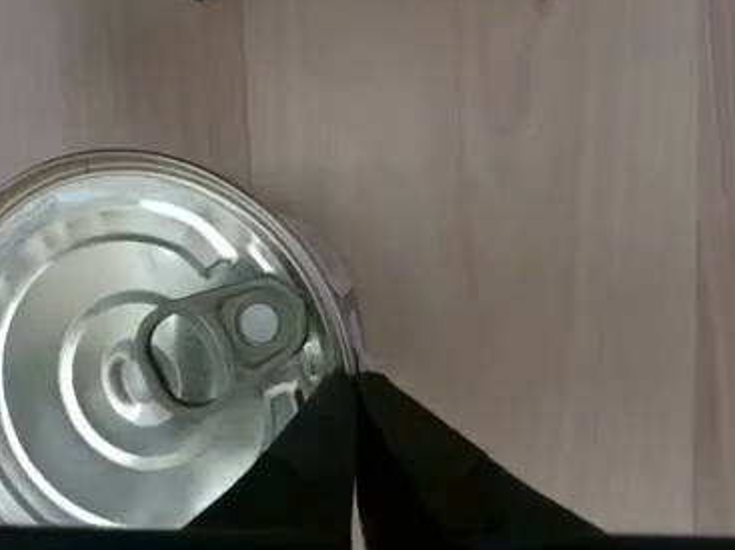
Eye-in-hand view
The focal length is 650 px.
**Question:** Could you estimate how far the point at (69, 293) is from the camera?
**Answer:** About 11.5 cm

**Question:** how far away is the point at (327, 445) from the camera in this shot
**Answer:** About 7.8 cm

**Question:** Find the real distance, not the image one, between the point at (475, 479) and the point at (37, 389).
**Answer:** About 8.7 cm

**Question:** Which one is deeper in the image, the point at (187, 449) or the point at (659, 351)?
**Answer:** The point at (659, 351)

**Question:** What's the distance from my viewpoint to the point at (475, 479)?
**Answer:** About 7.0 cm

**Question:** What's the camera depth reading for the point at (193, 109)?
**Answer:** About 14.8 cm

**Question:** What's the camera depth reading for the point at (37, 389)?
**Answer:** About 11.5 cm

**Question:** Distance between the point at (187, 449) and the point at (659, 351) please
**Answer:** About 9.9 cm

